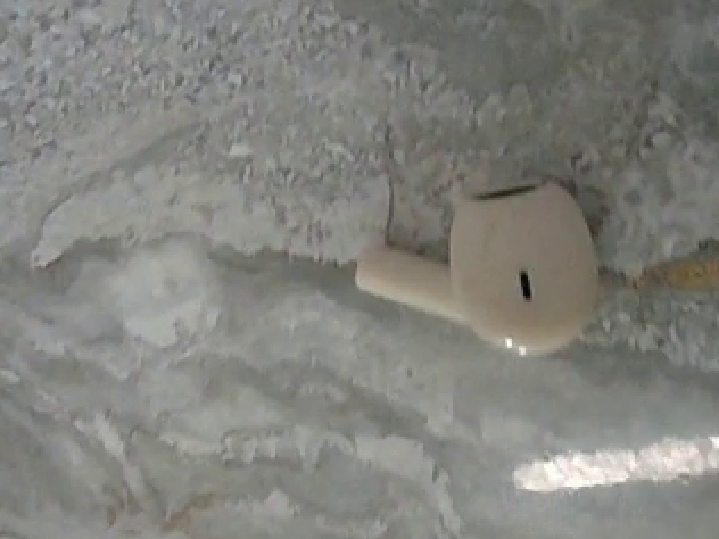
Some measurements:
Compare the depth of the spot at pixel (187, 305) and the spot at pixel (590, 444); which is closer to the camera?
spot at pixel (590, 444)
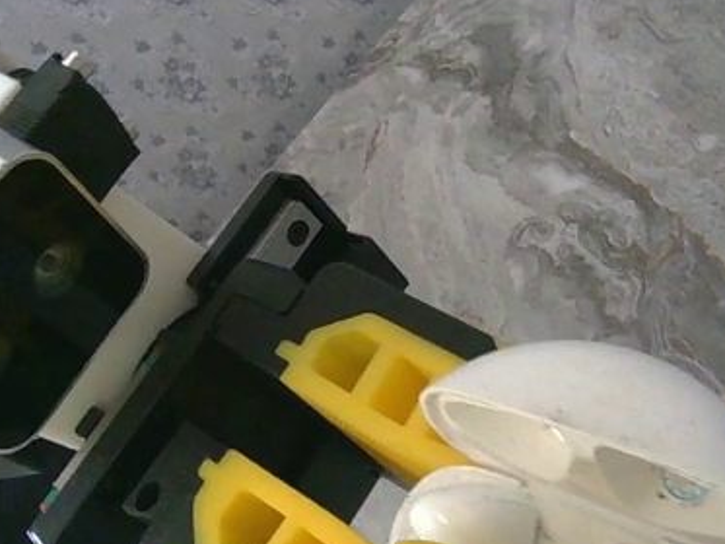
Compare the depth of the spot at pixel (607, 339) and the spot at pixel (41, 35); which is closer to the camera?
spot at pixel (607, 339)
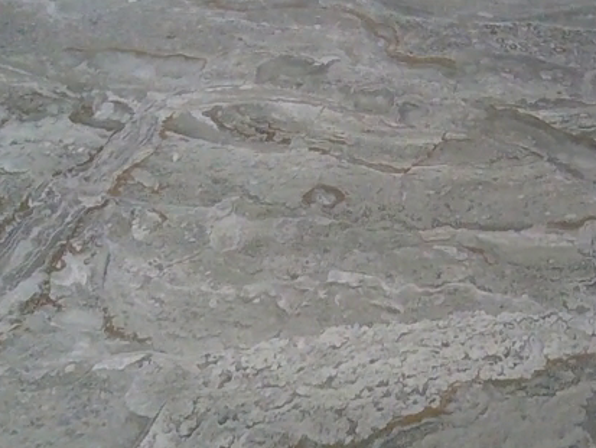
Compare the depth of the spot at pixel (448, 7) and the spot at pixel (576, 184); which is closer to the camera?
spot at pixel (576, 184)
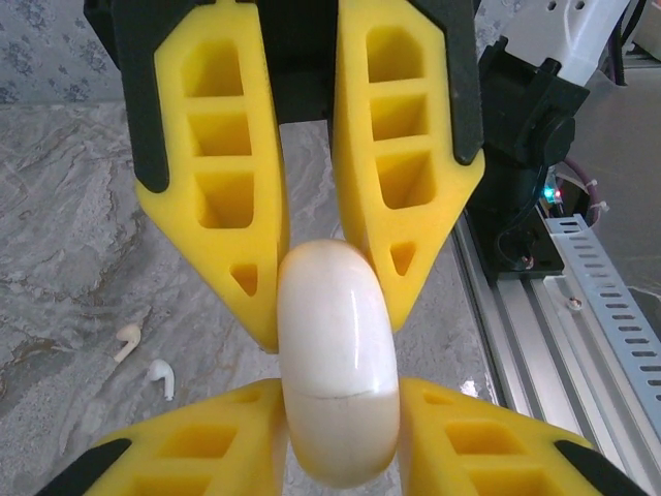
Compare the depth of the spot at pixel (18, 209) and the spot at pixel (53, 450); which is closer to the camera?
spot at pixel (53, 450)
